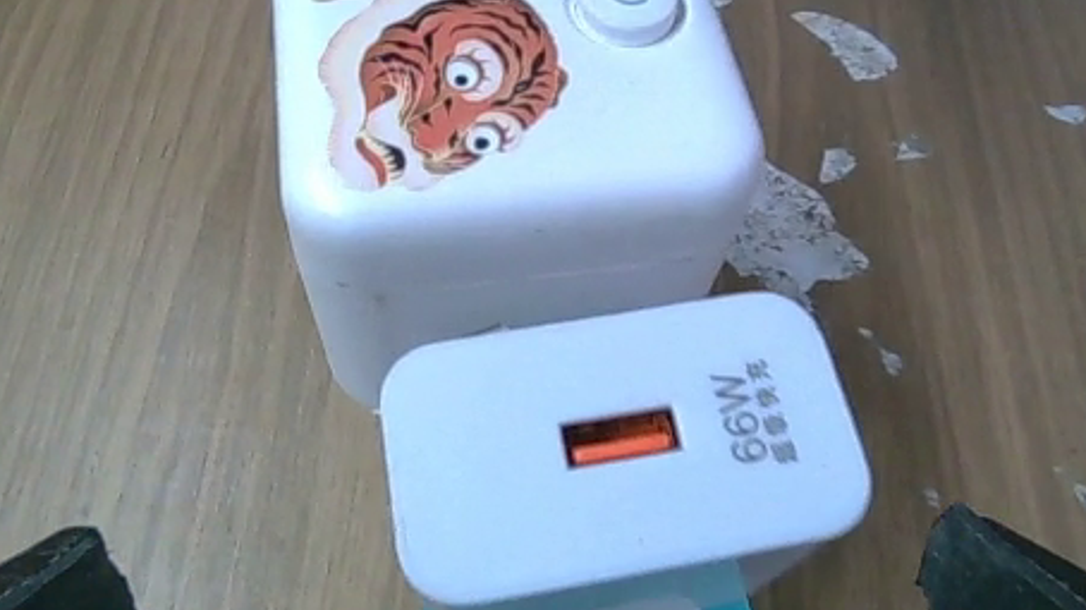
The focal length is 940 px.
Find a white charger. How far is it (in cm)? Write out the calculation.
Pixel: (522, 139)
Edges: (280, 171), (720, 24)
Apparent size = sqrt((720 - 280)^2 + (171 - 24)^2) = 464 px
Real size: about 5.6 cm
Depth = focal length * real size / apparent size = 940 * 5.6 / 464 = 11.3 cm
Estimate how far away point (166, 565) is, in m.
0.173
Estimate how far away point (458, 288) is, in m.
0.110
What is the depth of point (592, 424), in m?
0.101
